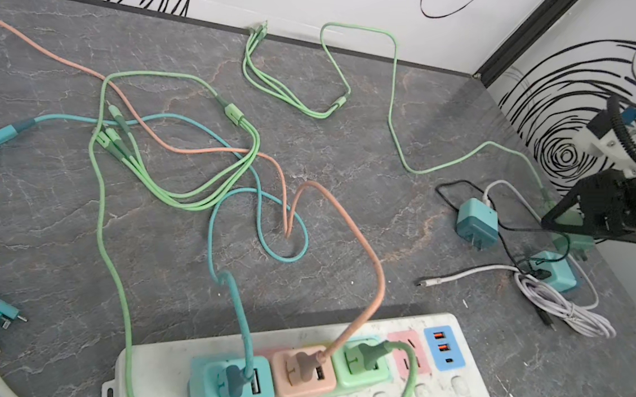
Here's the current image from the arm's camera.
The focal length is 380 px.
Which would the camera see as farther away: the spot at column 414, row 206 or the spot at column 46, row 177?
the spot at column 414, row 206
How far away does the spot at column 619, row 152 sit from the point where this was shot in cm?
51.6 centimeters
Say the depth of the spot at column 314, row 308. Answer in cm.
34.2 centimeters
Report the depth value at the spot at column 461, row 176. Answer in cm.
58.0 centimeters
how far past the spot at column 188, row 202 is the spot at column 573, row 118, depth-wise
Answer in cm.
41.2 centimeters
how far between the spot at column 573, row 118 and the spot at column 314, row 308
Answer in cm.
63.7 centimeters
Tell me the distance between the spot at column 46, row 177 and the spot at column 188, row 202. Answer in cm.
11.8 centimeters
